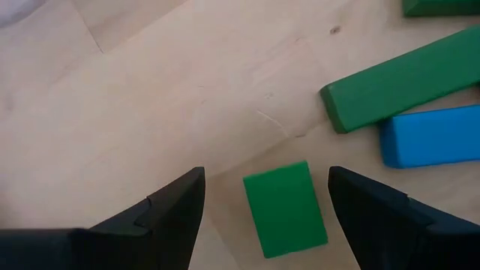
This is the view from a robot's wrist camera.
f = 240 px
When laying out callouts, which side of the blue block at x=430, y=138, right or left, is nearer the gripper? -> left
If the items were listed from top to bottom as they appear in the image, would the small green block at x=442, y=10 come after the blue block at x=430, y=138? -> no
